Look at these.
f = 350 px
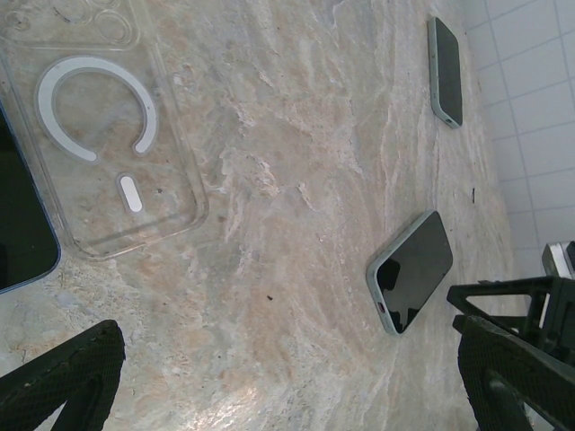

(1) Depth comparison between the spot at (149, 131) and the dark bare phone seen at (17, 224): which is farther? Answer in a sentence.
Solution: It would be the spot at (149, 131).
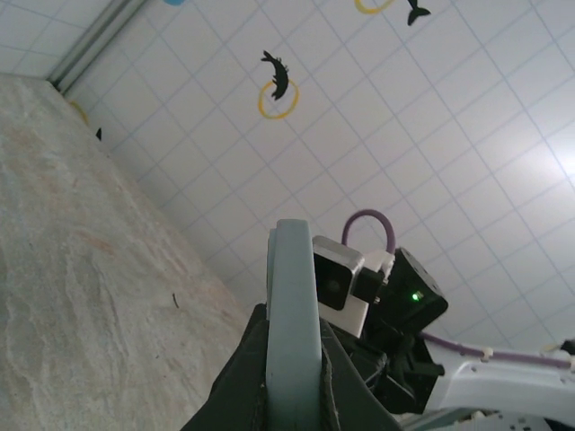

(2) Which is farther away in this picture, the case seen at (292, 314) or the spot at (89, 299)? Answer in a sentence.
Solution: It's the spot at (89, 299).
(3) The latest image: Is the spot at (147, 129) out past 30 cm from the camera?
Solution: yes
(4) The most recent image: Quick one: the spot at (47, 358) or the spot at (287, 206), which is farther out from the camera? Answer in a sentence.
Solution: That would be the spot at (287, 206).
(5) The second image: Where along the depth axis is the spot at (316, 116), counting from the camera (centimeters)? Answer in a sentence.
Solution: The spot at (316, 116) sits about 64.7 cm away.
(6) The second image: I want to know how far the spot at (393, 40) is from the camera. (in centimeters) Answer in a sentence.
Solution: That's 59.6 cm.
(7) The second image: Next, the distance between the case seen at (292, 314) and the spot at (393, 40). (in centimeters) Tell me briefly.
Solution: approx 63.6 cm
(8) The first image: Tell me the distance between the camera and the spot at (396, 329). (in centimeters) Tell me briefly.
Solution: Close to 31.9 cm.
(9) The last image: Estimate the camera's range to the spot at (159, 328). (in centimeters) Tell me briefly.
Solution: Depth: 48.3 cm.
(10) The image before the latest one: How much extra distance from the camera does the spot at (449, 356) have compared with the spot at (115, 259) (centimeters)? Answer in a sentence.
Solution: The spot at (449, 356) is farther by 22.3 cm.
